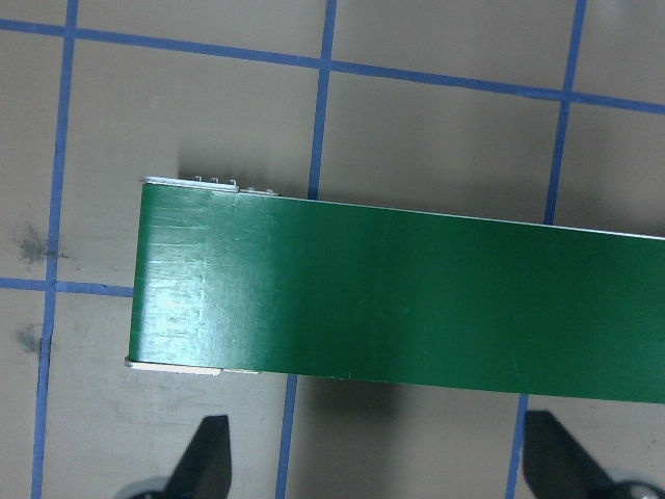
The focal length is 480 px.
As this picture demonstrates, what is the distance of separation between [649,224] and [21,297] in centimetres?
63.6

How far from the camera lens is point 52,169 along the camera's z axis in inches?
17.96

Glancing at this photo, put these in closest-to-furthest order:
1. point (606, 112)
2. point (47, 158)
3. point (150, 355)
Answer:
point (150, 355)
point (47, 158)
point (606, 112)

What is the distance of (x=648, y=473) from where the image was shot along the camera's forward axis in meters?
0.515

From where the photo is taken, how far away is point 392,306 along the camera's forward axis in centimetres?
41.5

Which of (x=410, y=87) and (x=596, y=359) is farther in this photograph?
(x=410, y=87)

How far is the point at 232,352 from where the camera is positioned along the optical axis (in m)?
0.407

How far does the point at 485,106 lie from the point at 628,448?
15.48 inches

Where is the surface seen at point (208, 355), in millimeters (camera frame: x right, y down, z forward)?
(-110, 92, 406)

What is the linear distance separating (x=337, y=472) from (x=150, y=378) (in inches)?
8.32

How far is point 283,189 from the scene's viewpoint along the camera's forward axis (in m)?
0.471

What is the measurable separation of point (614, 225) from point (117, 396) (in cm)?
53.2

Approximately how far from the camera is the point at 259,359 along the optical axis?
0.409m

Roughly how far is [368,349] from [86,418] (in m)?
0.292

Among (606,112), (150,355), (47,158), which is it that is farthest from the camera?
(606,112)

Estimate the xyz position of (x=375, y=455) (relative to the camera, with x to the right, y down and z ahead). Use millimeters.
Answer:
(38, 215, 494)

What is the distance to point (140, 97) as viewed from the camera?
1.500 ft

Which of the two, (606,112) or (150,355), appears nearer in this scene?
(150,355)

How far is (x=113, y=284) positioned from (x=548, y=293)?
0.405 metres

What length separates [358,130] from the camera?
473 millimetres

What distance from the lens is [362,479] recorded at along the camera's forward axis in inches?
19.48

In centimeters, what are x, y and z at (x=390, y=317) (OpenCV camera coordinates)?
(4.5, 6.1, 41.5)
